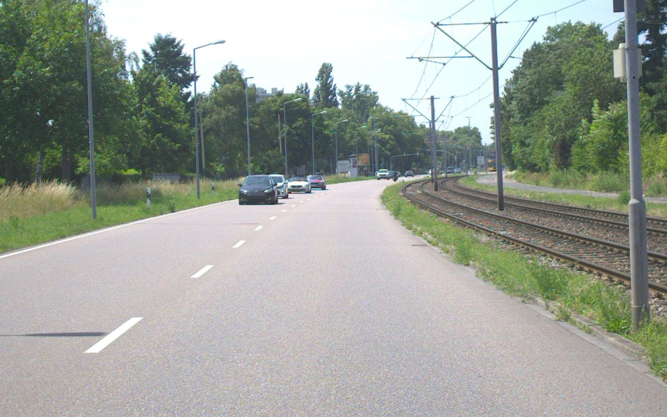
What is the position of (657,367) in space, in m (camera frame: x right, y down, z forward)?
(2.55, 1.25, 11.15)

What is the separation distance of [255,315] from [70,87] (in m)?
49.9

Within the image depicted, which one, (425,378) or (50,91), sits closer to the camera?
(425,378)

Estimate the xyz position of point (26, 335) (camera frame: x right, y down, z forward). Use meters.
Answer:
(-2.91, 1.19, 13.44)

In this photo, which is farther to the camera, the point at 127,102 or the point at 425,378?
the point at 127,102

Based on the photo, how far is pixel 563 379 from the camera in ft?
34.4

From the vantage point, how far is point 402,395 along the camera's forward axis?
32.0 ft

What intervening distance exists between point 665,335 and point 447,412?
420 cm

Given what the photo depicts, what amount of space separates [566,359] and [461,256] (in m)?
14.4

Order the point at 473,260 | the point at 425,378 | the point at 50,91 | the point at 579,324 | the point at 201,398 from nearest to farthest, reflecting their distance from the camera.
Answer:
the point at 201,398 → the point at 425,378 → the point at 579,324 → the point at 473,260 → the point at 50,91

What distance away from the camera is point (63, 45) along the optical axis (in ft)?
212

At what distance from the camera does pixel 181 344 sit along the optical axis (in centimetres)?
1257

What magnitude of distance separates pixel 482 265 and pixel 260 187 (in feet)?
157

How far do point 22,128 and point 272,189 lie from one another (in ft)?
42.9

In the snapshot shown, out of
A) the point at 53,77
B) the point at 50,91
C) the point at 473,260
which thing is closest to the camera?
the point at 473,260

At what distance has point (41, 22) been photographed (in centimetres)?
6864

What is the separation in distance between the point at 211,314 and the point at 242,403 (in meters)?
5.95

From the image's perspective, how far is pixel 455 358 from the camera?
1176 cm

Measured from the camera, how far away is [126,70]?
2627 inches

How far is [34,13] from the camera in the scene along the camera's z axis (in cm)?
6722

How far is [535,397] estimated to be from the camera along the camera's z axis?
960 cm

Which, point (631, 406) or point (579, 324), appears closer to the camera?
point (631, 406)

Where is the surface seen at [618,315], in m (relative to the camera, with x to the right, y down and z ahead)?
(2.78, 1.03, 13.82)
